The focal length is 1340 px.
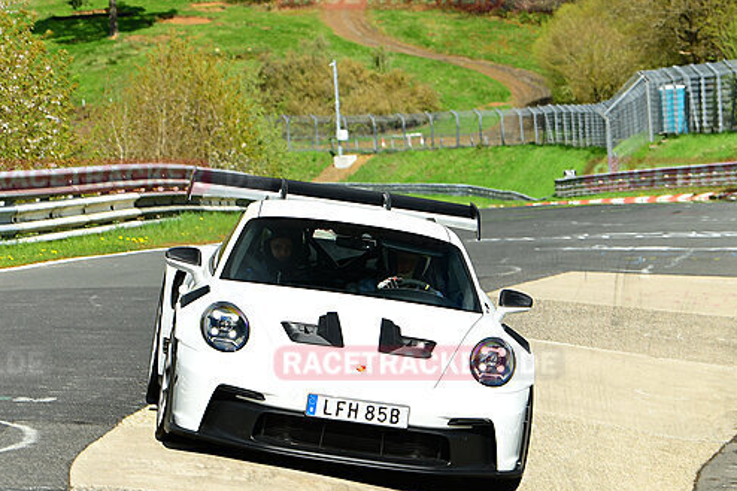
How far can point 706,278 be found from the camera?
57.2ft

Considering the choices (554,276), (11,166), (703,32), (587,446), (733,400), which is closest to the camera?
(587,446)

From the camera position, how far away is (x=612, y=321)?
14.2 metres

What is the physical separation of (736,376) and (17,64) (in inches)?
846

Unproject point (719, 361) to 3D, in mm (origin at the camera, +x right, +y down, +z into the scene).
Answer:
(3278, 1087, 12377)

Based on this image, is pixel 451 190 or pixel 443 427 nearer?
pixel 443 427

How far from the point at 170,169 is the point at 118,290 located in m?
13.2

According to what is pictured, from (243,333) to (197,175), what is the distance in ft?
6.76

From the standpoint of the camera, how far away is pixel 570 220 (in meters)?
31.4

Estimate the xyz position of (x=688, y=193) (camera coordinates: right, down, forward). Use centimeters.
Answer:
(1034, -168, 4278)

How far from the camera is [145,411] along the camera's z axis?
28.8 feet

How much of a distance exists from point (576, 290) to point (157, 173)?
13613 millimetres

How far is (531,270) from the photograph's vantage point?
1900 centimetres

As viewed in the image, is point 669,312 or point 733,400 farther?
point 669,312

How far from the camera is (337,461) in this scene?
6.82 metres

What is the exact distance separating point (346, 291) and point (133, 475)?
5.59ft

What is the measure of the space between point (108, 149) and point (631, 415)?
28.7m

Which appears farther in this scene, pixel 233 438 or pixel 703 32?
pixel 703 32

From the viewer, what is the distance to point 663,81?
56076 mm

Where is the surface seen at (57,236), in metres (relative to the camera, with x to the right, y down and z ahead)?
(-5.27, -0.16, 22.91)

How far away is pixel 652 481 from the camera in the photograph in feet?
28.8

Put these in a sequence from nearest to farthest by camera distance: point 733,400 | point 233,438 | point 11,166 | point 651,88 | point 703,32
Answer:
point 233,438, point 733,400, point 11,166, point 651,88, point 703,32

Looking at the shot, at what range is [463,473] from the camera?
703 cm
